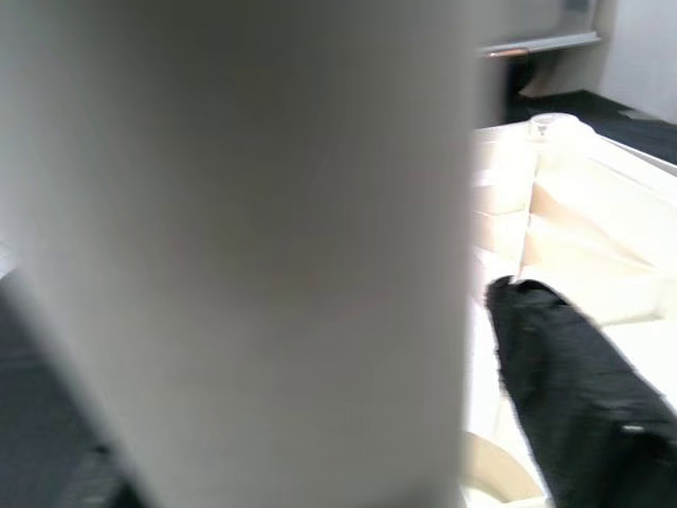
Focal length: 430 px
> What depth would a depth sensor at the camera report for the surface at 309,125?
The depth is 0.045 meters.
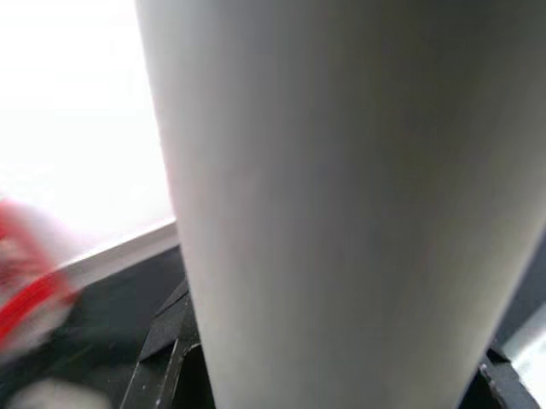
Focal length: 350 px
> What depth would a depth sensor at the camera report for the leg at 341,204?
The depth is 0.046 meters.
